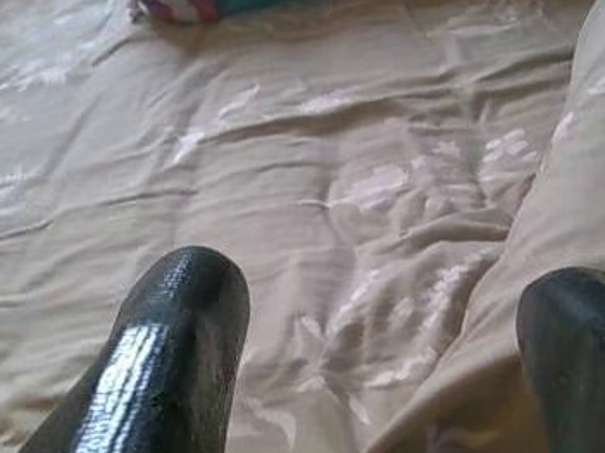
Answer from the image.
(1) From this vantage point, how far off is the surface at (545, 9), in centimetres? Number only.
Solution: 78.6
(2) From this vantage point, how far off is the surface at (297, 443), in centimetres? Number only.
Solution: 43.4
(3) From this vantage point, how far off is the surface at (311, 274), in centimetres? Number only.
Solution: 55.4
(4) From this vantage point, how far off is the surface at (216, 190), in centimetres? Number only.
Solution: 67.3
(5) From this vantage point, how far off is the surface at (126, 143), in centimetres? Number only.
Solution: 76.3
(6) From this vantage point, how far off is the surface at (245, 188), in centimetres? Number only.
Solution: 66.7
